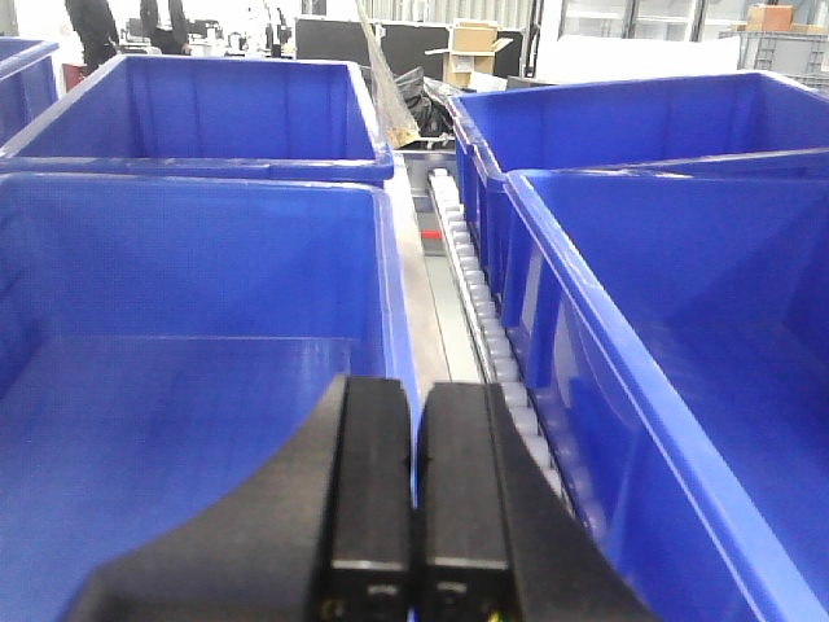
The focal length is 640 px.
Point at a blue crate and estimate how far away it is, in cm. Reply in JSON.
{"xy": [150, 115], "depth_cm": 95.4}
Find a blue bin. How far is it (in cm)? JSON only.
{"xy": [183, 316], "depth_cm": 58.2}
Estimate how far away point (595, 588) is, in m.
0.070
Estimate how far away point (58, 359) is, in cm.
55.5
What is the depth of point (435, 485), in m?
0.089
